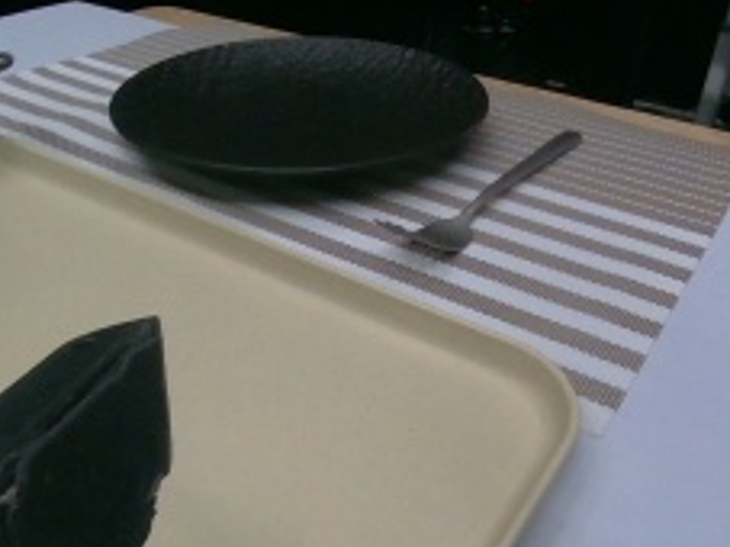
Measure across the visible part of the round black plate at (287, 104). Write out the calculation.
True size ≈ 20.4 cm
Edges: (110, 114), (486, 97)
Apparent size = √((486 − 110)² + (114 − 97)²) = 376 px
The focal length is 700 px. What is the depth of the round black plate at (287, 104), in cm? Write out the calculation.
Distance from the camera = focal length × true size ÷ apparent size = 700 × 20.4 ÷ 376 = 38.0 cm
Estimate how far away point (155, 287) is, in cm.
27.5
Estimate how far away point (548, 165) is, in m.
0.380
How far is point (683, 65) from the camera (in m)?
1.608
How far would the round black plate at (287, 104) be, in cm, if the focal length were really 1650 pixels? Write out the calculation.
Distance from the camera = focal length × true size ÷ apparent size = 1650 × 20.4 ÷ 376 = 89.5 cm
